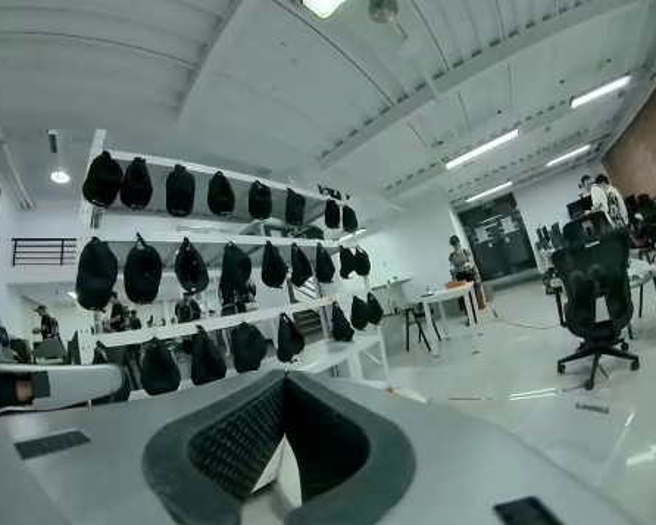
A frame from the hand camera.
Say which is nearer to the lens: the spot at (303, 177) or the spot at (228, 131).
The spot at (228, 131)

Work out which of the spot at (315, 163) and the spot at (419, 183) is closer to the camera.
The spot at (315, 163)

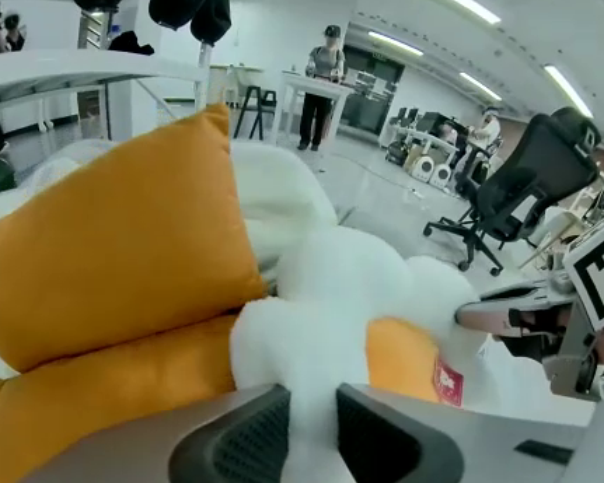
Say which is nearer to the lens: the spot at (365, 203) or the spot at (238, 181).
The spot at (238, 181)

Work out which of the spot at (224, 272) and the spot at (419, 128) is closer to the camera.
The spot at (224, 272)

